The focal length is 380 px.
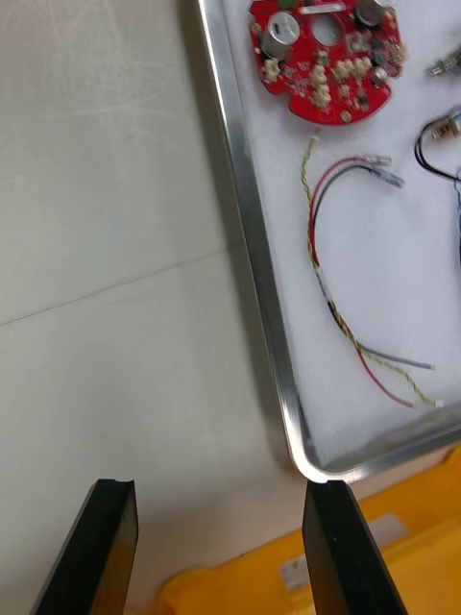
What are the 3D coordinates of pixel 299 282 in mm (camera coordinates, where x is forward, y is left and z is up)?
(253, -51, 16)

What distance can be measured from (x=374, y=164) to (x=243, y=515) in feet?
0.860

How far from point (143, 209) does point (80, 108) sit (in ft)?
0.202

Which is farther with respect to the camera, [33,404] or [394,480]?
[394,480]

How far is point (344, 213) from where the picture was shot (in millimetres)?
251

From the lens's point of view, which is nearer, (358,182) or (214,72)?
(214,72)

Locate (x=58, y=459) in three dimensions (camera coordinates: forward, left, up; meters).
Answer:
(0.230, 0.100, -0.093)

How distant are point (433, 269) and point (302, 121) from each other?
0.468ft

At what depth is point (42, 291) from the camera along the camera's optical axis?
0.213 meters

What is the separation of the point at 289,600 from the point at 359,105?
308 millimetres

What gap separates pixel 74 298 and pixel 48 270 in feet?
0.068

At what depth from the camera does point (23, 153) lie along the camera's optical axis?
0.655 feet

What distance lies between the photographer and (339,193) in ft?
0.814

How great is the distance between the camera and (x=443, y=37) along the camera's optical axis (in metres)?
0.246

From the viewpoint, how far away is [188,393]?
0.245 metres

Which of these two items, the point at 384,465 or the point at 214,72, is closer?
the point at 214,72

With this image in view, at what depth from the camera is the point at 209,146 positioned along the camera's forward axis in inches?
8.78

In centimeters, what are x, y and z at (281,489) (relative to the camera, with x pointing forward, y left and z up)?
(27.9, -4.4, -13.5)

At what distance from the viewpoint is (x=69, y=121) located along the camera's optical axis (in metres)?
0.202

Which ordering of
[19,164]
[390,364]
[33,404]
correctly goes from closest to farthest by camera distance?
[19,164] → [33,404] → [390,364]

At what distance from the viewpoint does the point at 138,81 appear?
209 millimetres

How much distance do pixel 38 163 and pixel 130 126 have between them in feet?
0.177

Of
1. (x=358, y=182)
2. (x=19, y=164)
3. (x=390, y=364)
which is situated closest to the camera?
(x=19, y=164)
